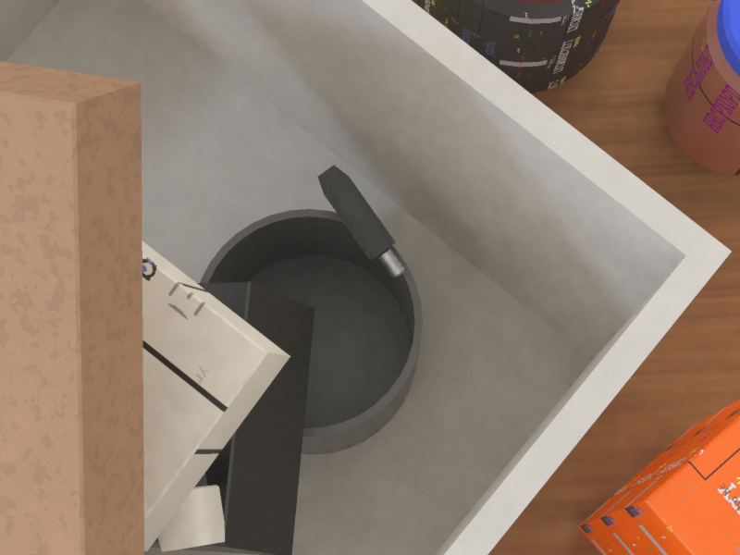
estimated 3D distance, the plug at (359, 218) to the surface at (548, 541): 16.9cm
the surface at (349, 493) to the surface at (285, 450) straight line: 11.5cm
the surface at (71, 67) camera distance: 73.9cm
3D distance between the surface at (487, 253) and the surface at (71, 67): 20.5cm
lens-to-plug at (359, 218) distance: 63.3cm
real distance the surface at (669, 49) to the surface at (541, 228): 18.7cm
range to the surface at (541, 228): 59.2cm
